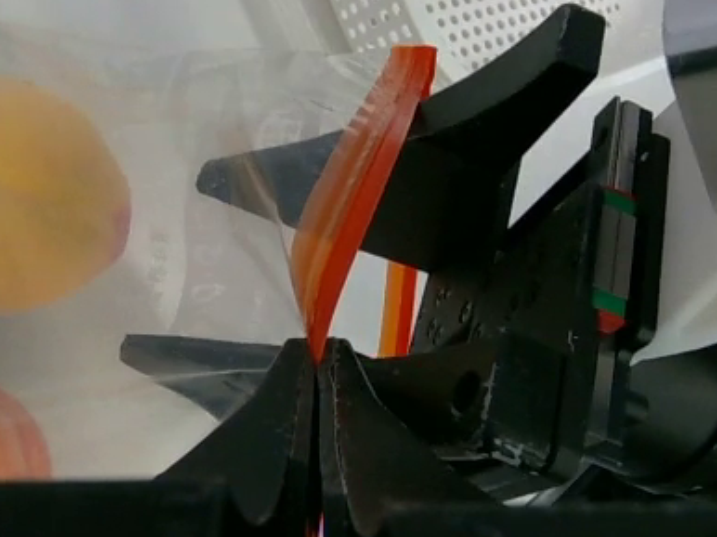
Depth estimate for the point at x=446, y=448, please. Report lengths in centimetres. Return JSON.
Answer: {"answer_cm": 13.0}
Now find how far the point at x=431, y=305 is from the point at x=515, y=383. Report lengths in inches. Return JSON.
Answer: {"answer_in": 3.6}
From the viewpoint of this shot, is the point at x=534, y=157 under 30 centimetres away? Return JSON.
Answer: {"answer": false}
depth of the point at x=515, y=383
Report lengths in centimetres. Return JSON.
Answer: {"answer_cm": 12.3}
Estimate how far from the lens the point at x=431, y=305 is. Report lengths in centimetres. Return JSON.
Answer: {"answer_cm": 21.3}
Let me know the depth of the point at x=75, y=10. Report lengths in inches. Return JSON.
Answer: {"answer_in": 13.0}
